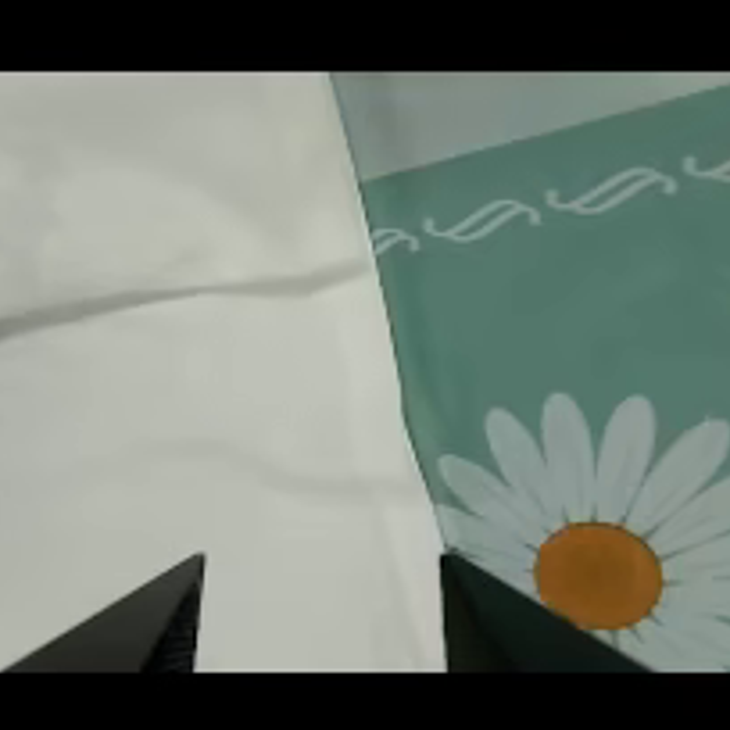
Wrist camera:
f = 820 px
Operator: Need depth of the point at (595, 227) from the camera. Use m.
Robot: 0.243
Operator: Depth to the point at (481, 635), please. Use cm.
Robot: 16.3
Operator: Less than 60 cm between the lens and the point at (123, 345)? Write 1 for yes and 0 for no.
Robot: 1
